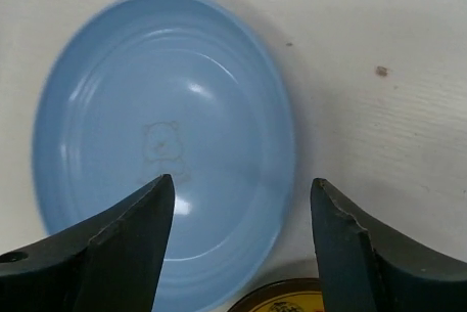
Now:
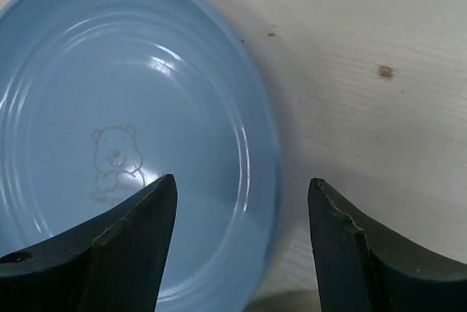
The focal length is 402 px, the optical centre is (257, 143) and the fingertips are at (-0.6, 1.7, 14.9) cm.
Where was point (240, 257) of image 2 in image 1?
[260, 226]
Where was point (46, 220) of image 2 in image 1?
[98, 199]
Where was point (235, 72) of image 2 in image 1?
[260, 73]
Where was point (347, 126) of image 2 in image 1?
[350, 116]
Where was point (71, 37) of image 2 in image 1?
[131, 49]
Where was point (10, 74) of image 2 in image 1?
[80, 81]
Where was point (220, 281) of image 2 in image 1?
[242, 247]
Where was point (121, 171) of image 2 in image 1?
[164, 159]
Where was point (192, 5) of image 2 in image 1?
[229, 22]
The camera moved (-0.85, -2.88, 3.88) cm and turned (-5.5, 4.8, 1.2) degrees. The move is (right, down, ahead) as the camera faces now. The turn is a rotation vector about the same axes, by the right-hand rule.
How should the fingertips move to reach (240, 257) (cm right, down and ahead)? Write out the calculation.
Match in image 1: (260, 226)
Lens distortion: small
Without the rotation = (260, 226) rotated by (5.5, -4.8, -1.2) degrees = (228, 187)
Shift in y = 187 − 257 = -70 px
Pixels from centre = 187 − 143 = 44 px
Depth = (focal length × move down − pixels from centre × move ahead) / shift = (402 × (-2.88) − 44 × 3.88) / (-70) = (-1157.76 − 170.72) / (-70) = -1328.48 / (-70) = 19.0 cm
Right of the camera = (x − centre x) × depth / focal length = (240 − 257) × 19.0 / 402 = -0.8 cm
Down from the camera = (y − centre y) × depth / focal length = (257 − 143) × 19.0 / 402 = 5.4 cm
From the fingertips = (right, down, depth) − fingertips = (-0.8, 5.4, 19.0) − (-0.6, 1.7, 14.9) = (-0.2, 3.7, 4.1) cm
Between the fingers? no
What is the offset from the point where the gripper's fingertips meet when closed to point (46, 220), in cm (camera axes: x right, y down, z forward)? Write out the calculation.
Match in image 1: (98, 199)
Lens distortion: small
Without the rotation = (98, 199) rotated by (5.5, -4.8, -1.2) degrees = (60, 165)
Shift in y = 165 − 220 = -55 px
Pixels from centre = 165 − 143 = 22 px
Depth = (focal length × move down − pixels from centre × move ahead) / shift = (402 × (-2.88) − 22 × 3.88) / (-55) = (-1157.76 − 85.36) / (-55) = -1243.12 / (-55) = 22.6 cm
Right of the camera ≈ -12.0 cm
Down from the camera ≈ 4.4 cm
From the fingertips = (right, down, depth) − fingertips = (-12.0, 4.4, 22.6) − (-0.6, 1.7, 14.9) = (-11.4, 2.7, 7.7) cm
Between the fingers? no
